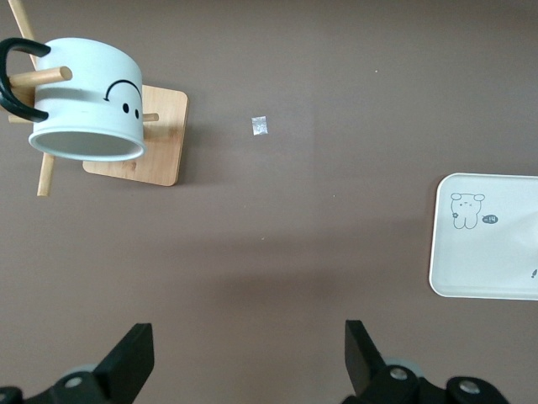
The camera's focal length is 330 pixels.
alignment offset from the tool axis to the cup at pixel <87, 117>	Left 14.4 cm, up 12.6 cm
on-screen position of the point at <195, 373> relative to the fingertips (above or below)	Below
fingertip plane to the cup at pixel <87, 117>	11.7 cm
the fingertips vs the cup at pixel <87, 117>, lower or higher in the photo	Lower
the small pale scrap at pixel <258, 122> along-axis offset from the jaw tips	40.9 cm
